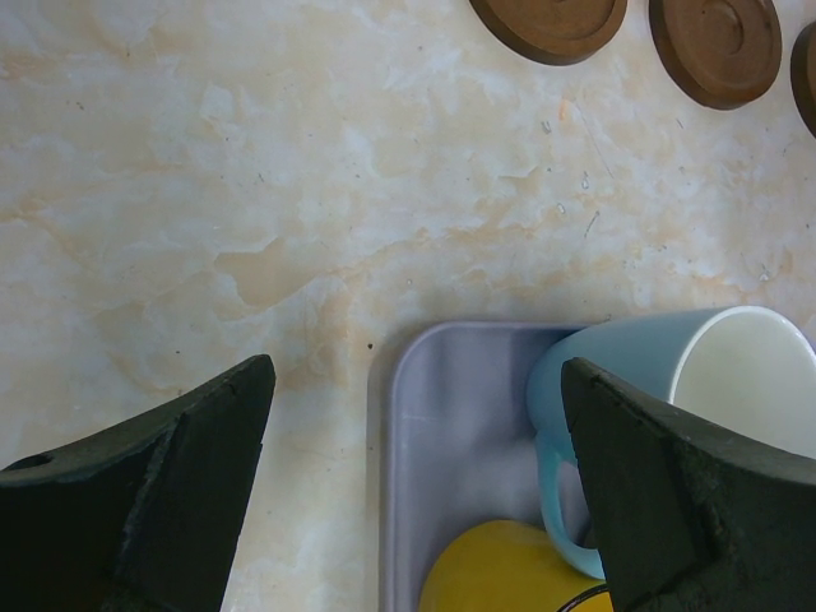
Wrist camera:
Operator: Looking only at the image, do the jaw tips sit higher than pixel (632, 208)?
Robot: No
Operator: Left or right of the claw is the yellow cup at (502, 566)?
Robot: Right
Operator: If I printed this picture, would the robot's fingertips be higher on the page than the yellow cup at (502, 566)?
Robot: Yes
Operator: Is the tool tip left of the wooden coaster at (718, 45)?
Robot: Yes
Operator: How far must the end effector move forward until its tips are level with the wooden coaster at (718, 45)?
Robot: 263 millimeters
